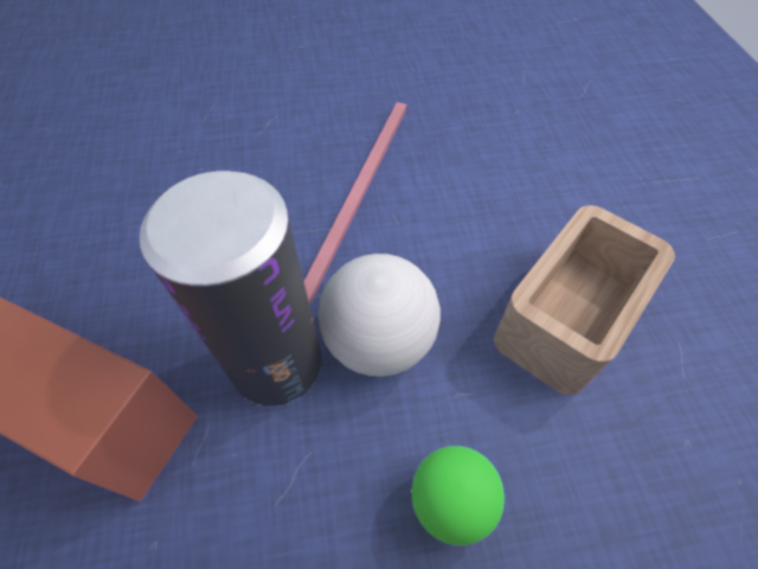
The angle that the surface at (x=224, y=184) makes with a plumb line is 90°.
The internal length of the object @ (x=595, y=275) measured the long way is 7.7 cm.
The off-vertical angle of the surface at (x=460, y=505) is 67°.
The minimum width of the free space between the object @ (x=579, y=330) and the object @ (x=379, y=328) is 3.7 cm.
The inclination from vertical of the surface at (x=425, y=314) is 37°.
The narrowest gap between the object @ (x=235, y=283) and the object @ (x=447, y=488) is 7.4 cm.
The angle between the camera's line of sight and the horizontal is 57°.
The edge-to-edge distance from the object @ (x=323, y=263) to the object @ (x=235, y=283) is 1.5 cm.
